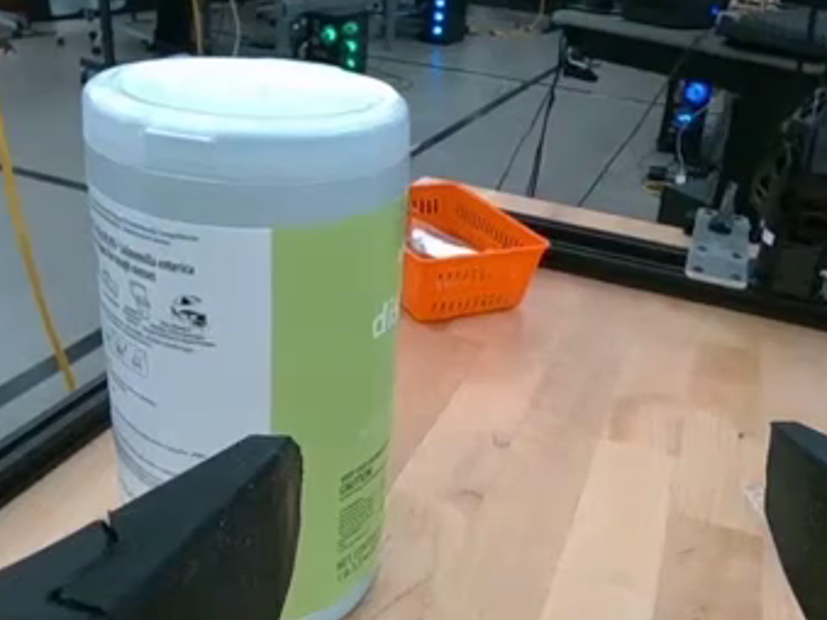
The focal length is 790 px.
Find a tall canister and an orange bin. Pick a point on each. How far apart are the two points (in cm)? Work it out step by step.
Tall canister: at (247, 147), depth ≈ 22.4 cm
Orange bin: at (476, 281), depth ≈ 57.9 cm
Gap in the image plane ≈ 7.8 cm
Depth gap = 57.9 - 22.4 = 35.5 cm
Straight-line distance = sqrt(gap in the image plane^2 + depth gap^2) = sqrt(7.8^2 + 35.5^2) = 36.3 cm
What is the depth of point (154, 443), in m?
0.27
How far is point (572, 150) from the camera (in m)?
3.84
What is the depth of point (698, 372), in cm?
55.7
